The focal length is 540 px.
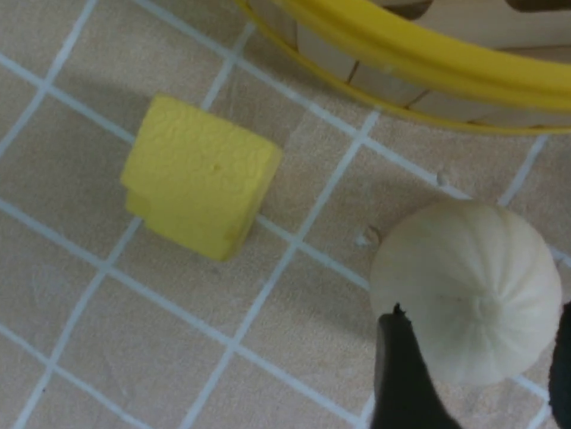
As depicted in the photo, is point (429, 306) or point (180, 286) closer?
point (429, 306)

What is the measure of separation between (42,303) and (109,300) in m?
0.02

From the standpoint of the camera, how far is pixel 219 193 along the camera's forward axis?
0.14 metres

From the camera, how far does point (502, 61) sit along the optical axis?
4.39 inches

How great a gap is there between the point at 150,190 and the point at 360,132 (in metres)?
0.07

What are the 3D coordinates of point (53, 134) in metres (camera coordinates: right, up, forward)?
(-0.078, 0.027, 0.180)

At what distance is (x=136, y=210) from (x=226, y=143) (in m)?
0.03

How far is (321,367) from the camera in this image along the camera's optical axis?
17.9 centimetres

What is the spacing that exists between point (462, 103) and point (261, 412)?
0.377 feet

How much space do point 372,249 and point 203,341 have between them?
6.4cm

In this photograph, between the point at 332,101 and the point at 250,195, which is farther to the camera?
the point at 332,101

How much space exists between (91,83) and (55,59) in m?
0.01

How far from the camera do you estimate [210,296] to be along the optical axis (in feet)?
0.59

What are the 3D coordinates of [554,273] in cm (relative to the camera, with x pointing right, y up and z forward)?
(7.4, -1.6, 15.2)

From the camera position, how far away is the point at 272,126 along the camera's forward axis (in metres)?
0.18

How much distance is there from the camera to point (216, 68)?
17.8 cm

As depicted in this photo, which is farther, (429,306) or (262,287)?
(262,287)

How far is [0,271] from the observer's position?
7.15 inches

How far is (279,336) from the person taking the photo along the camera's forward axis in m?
0.18

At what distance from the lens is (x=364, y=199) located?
0.18 meters

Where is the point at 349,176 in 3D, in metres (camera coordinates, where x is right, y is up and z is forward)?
(0.021, 0.013, 0.179)
